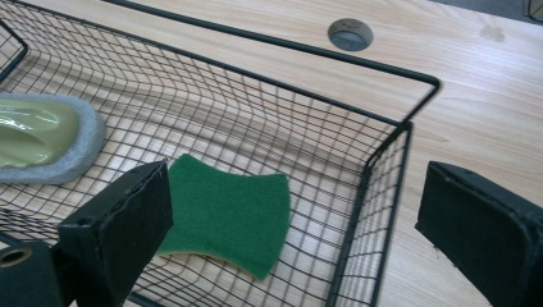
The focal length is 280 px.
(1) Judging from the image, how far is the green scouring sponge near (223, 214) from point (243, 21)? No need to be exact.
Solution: 0.22 m.
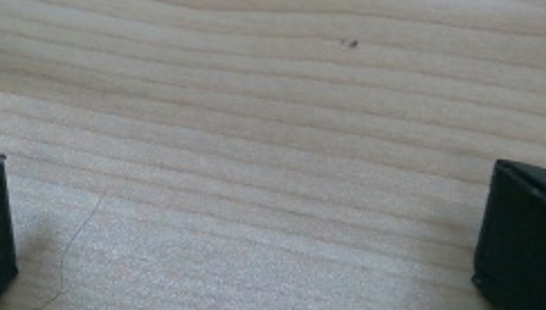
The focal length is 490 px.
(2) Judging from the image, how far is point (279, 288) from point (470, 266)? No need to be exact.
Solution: 0.04 m.
